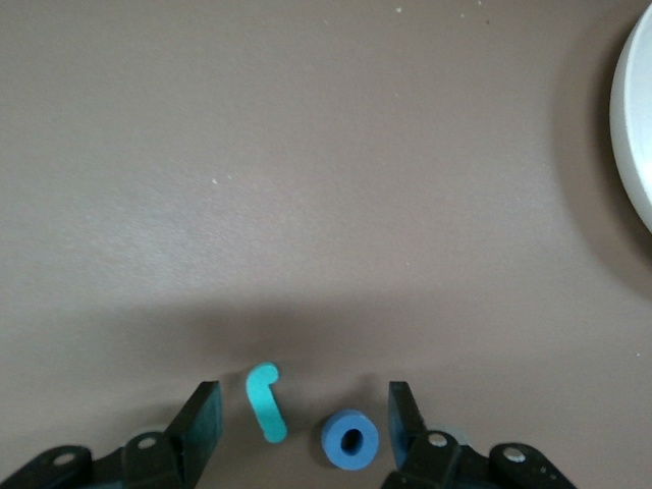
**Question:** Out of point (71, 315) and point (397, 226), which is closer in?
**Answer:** Point (71, 315)

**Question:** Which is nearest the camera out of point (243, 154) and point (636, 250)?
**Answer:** Point (243, 154)

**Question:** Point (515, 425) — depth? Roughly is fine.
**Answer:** 206 millimetres

